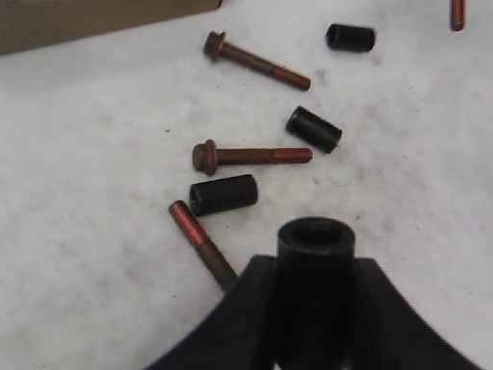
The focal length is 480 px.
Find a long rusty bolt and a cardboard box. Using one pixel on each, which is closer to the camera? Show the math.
Long rusty bolt: at (216, 47), depth ≈ 30.3 cm
Cardboard box: at (63, 5), depth ≈ 25.1 cm
Comparison: 25.1 < 30.3
Closer to the camera: cardboard box
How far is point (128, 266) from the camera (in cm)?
23.5
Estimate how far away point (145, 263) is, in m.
0.24
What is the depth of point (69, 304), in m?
0.22
